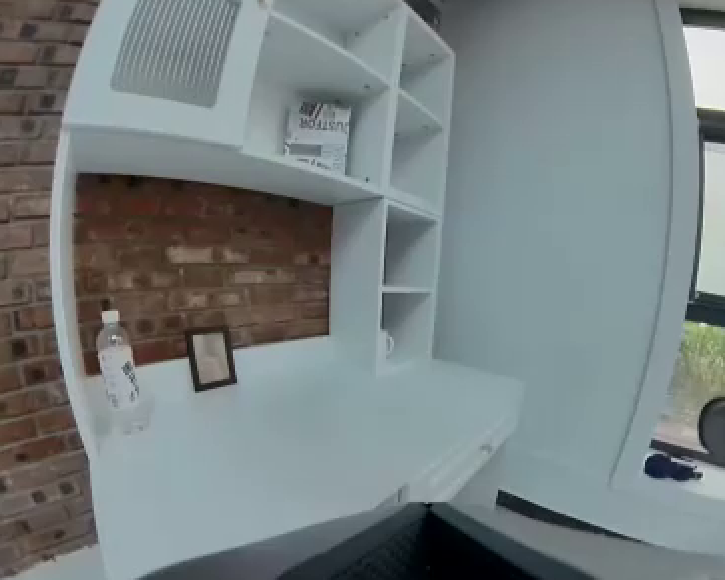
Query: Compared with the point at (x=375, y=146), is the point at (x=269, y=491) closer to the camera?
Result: Yes
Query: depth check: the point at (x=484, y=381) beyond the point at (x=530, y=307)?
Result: No
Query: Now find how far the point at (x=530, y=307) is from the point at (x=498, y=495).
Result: Best guess: 90.2 centimetres.
